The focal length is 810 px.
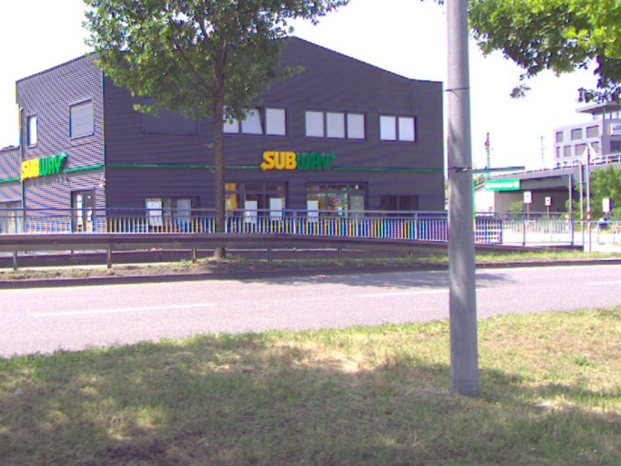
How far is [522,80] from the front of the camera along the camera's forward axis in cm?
1106

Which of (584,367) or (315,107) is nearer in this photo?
(584,367)

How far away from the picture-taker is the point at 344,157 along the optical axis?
35.5 metres

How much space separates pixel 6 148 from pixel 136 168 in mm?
8169

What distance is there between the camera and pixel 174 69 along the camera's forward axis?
1598 cm

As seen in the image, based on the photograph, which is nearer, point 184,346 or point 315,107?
point 184,346

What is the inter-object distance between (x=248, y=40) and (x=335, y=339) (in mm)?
11502

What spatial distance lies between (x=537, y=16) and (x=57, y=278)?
8.47m

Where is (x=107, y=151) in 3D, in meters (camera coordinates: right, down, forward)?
(-7.01, -2.71, 27.34)

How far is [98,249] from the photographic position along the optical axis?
60.7 ft

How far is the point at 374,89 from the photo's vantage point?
3643cm

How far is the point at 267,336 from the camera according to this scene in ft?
24.5

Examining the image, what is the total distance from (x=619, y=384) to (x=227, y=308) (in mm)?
5287

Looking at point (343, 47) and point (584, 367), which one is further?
point (343, 47)

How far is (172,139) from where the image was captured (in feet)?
96.1

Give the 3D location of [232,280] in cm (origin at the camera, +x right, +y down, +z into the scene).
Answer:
(-137, 81, 1425)

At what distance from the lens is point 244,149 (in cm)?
3161

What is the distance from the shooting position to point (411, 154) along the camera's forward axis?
38.3 m

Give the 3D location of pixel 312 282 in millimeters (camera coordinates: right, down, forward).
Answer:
(2, 844, 14727)

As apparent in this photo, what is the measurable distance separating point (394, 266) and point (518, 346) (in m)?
10.1

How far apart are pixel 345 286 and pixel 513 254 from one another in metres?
9.08

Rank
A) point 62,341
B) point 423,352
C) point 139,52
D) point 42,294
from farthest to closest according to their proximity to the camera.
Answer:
point 139,52
point 42,294
point 423,352
point 62,341

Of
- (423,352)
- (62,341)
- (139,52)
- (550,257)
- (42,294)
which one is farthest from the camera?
(550,257)
